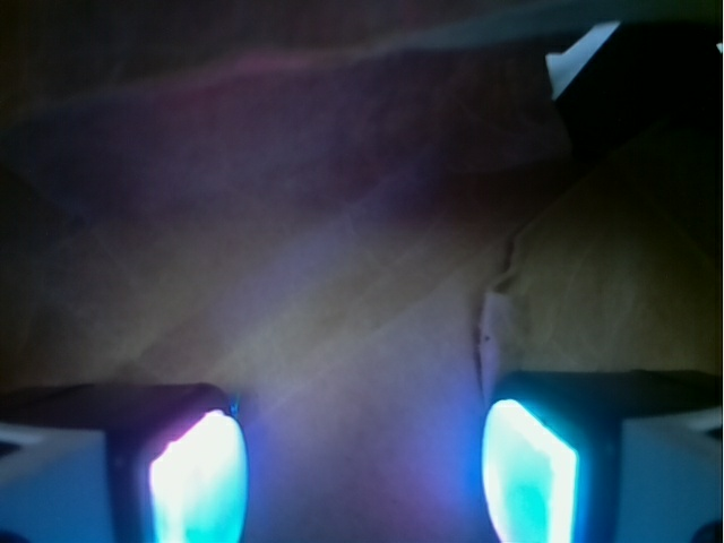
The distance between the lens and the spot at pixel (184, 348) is 9.4 centimeters.
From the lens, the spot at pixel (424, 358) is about 9.2 centimeters away.
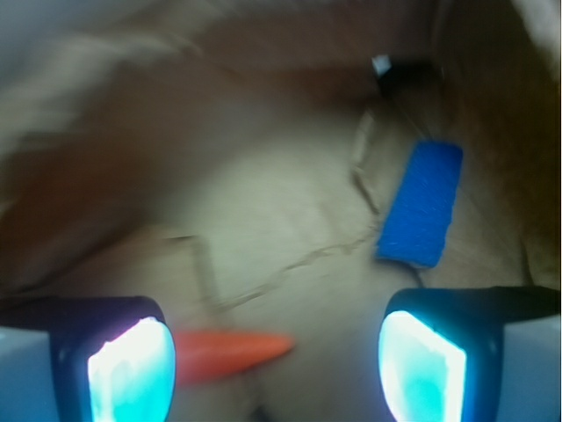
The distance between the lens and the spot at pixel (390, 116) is 17.8 centimeters.
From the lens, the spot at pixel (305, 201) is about 17.5 centimeters away.
